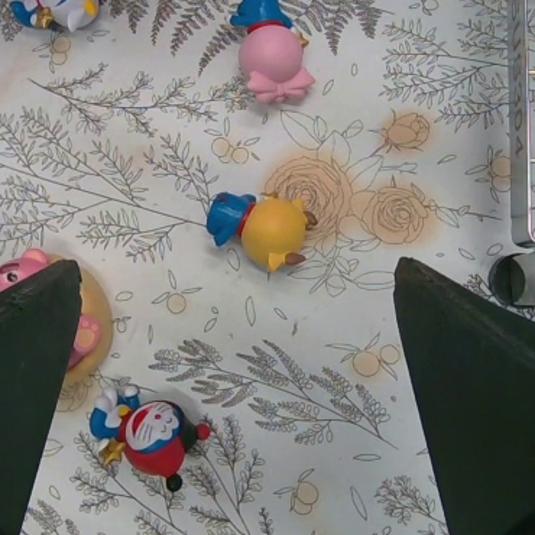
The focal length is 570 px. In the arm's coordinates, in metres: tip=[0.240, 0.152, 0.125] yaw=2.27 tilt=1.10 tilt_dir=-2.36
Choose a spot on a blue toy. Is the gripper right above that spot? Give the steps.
Blue toy: pixel (259, 9)
Where the gripper would land: (279, 296)
Error right in the picture ≈ -0.005 m
Error up in the picture ≈ 0.129 m
Picture right, in the arm's axes = (cos(yaw), sin(yaw)) = (cos(2.27), sin(2.27)) = (-0.644, 0.765)
Picture up, in the arm's axes = (-sin(yaw), cos(yaw)) = (-0.765, -0.644)
Move = error right * picture right + error up * picture up = -0.005 * (-0.644, 0.765) + 0.129 * (-0.765, -0.644) = (-0.095, -0.087) m
Target = tip + move = (0.240, 0.152) + (-0.095, -0.087) = (0.145, 0.065) m
Length of the move = sqrt((-0.095)^2 + (-0.087)^2) = 0.129 m
Lined up (within 0.02 m)? 0.129 >= 0.02, so no
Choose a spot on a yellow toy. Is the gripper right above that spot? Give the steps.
Yellow toy: pixel (272, 226)
Where the gripper would land: (279, 296)
Error right in the picture ≈ 0.001 m
Error up in the picture ≈ 0.027 m
Picture right, in the arm's axes = (cos(yaw), sin(yaw)) = (cos(2.27), sin(2.27)) = (-0.644, 0.765)
Picture up, in the arm's axes = (-sin(yaw), cos(yaw)) = (-0.765, -0.644)
Move = error right * picture right + error up * picture up = 0.001 * (-0.644, 0.765) + 0.027 * (-0.765, -0.644) = (-0.021, -0.017) m
Target = tip + move = (0.240, 0.152) + (-0.021, -0.017) = (0.219, 0.135) m
Length of the move = sqrt((-0.021)^2 + (-0.017)^2) = 0.027 m
Lined up (within 0.02 m)? 0.027 >= 0.02, so no
